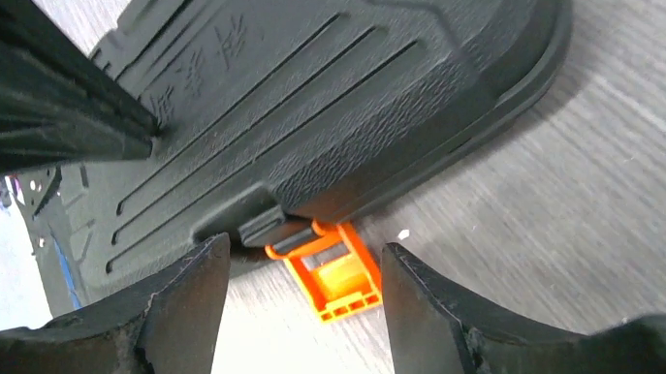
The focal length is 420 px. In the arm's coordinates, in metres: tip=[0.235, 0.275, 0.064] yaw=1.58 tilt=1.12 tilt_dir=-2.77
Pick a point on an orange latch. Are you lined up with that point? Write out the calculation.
Orange latch: pixel (341, 283)
Going straight down, the gripper lands at: (354, 248)
Offset right in the picture ≈ -0.013 m
Offset up in the picture ≈ -0.016 m
Picture right, in the arm's axes = (cos(yaw), sin(yaw)) = (cos(1.58), sin(1.58)) = (-0.009, 1.000)
Picture up, in the arm's axes = (-sin(yaw), cos(yaw)) = (-1.000, -0.009)
Move = offset right × picture right + offset up × picture up = -0.013 × (-0.009, 1.000) + (-0.016) × (-1.000, -0.009) = (0.016, -0.013) m
New position = tip + move = (0.235, 0.275) + (0.016, -0.013) = (0.251, 0.262) m
Length of the move = √(0.016² + (-0.013)²) = 0.021 m
Lined up (within 0.02 m)? 0.021 ≥ 0.02, so no
